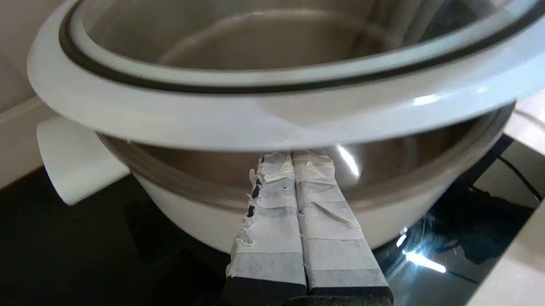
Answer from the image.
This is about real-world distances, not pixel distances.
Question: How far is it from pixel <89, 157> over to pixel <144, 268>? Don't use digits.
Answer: One hundred five millimetres.

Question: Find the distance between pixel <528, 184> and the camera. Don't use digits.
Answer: Two hundred ninety-four millimetres.

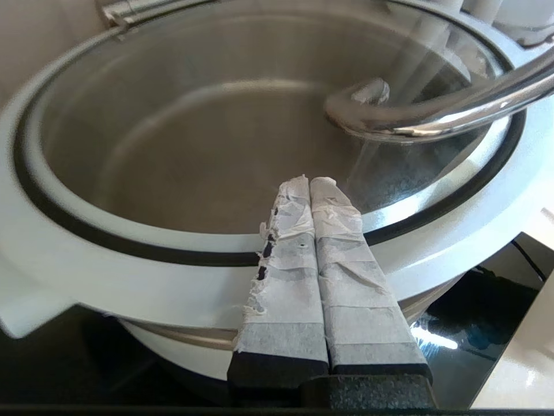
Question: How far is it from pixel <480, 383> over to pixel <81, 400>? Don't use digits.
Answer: Two hundred eighty-nine millimetres.

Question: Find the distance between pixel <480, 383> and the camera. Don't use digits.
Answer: Two hundred sixty-nine millimetres.

